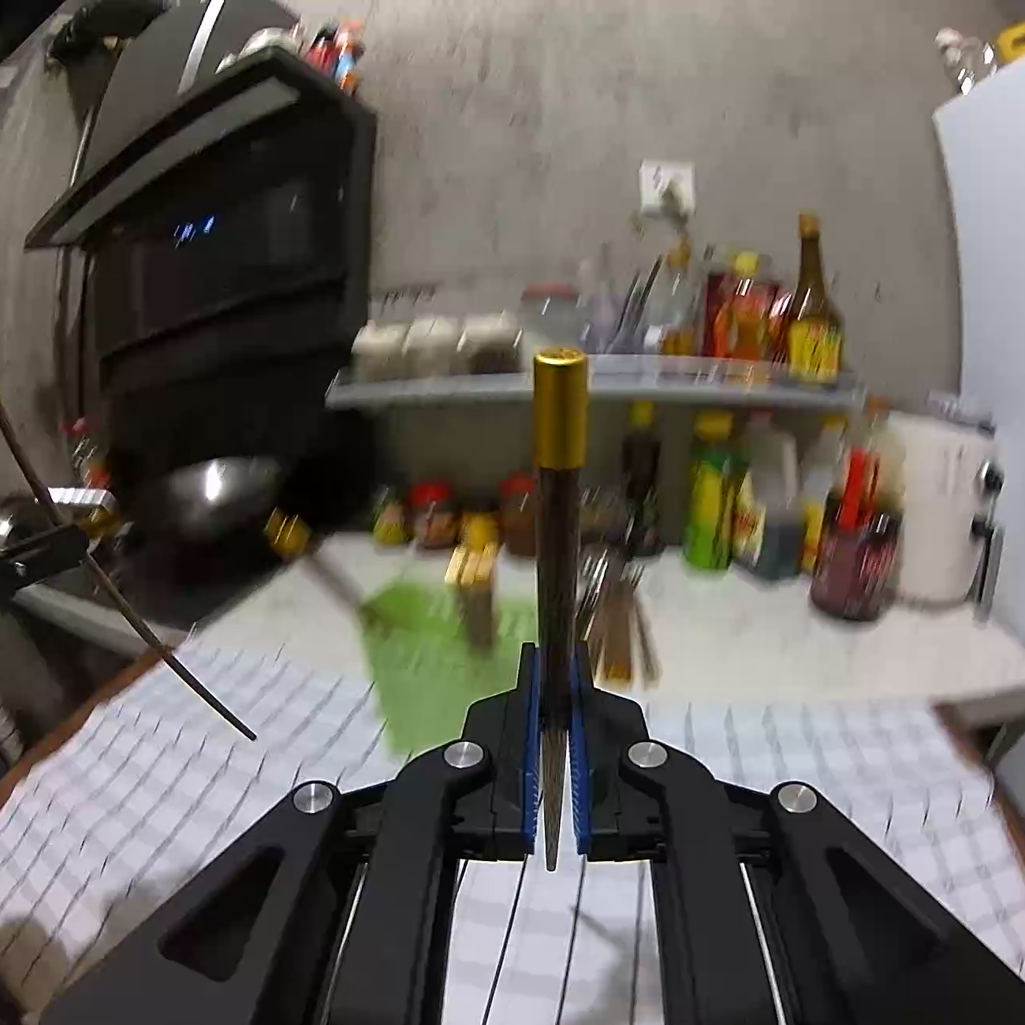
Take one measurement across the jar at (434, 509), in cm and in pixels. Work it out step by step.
True span ≈ 11.2 cm
Edge pixels: (432, 481), (438, 548)
Span in the image = √((438 - 432)² + (548 - 481)²) = 67 px
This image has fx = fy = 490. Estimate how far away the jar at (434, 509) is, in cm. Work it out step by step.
Distance from the camera = focal length · true span / span in the image = 490 · 11.2 / 67 = 81.9 cm
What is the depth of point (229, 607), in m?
0.610
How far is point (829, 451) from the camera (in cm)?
63.7
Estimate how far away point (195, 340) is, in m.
0.761
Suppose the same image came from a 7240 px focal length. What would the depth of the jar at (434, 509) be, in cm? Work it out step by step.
Distance from the camera = focal length · true span / span in the image = 7240 · 11.2 / 67 = 1210.3 cm
